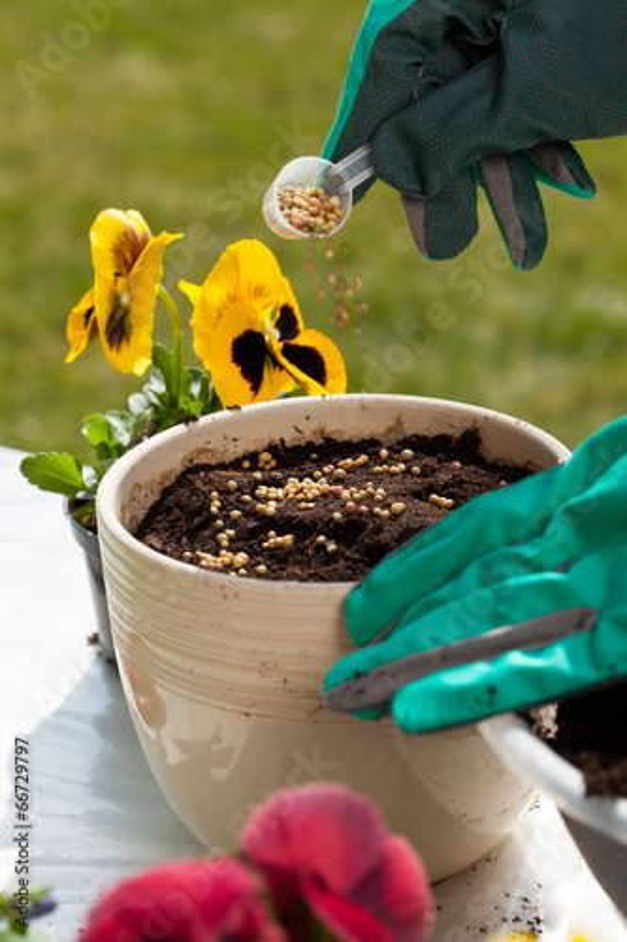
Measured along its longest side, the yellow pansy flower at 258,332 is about 0.080 m.
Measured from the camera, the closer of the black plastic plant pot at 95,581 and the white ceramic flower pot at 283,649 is the white ceramic flower pot.
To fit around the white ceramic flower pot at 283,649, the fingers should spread 0.219 m.
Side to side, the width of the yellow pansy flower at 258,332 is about 0.057 m.
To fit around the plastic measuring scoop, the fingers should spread 0.041 m.
